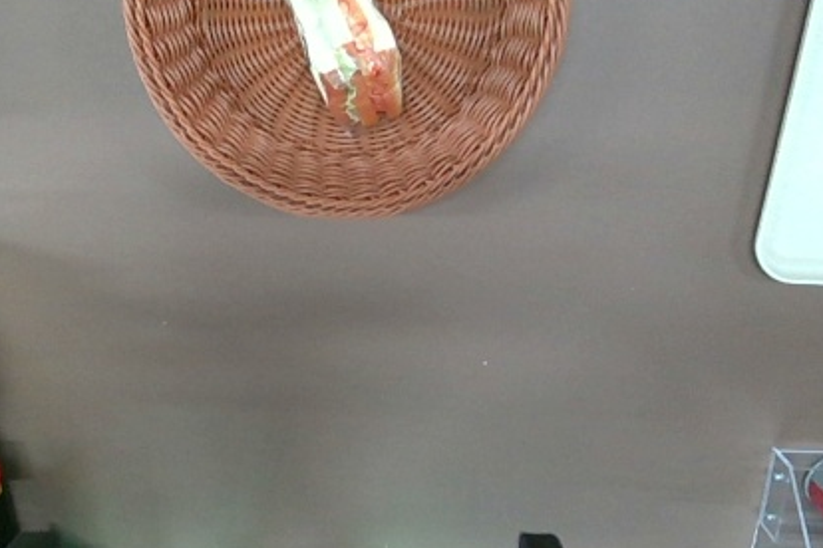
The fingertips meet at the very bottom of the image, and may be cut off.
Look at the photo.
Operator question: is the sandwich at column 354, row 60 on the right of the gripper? Yes
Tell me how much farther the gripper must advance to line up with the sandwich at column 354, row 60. Estimated 30.9 cm.
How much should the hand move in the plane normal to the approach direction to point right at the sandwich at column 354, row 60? Move 1.5 cm to the right and 14.1 cm up.
